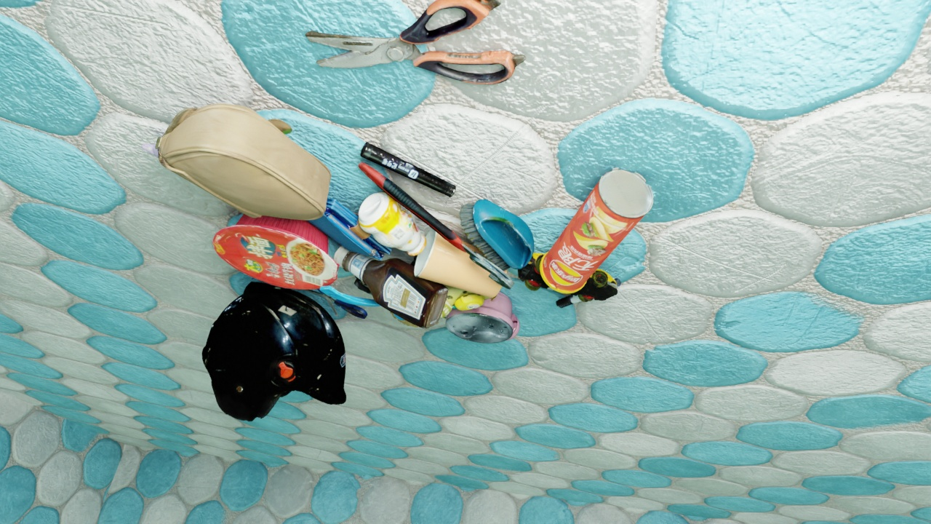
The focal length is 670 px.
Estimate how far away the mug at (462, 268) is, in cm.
98.3
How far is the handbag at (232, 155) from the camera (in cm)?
81.9
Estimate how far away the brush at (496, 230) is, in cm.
91.5
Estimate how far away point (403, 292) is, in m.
1.118
